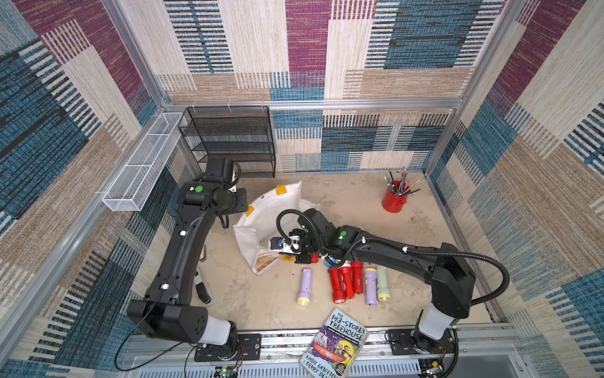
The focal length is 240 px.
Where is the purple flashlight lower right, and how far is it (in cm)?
(371, 277), 85.8 cm
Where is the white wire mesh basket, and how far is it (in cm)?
(158, 144), 86.1 cm
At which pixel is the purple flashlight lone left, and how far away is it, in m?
(306, 273), 0.877 m
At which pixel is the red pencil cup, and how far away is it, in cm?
(394, 199), 101.0 cm
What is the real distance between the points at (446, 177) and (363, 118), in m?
0.487
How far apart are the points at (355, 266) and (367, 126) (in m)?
0.610
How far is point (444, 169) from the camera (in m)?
1.137
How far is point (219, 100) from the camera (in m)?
0.950
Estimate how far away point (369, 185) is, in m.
1.187
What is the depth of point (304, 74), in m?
0.879
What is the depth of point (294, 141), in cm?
113.1
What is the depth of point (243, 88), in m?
0.918
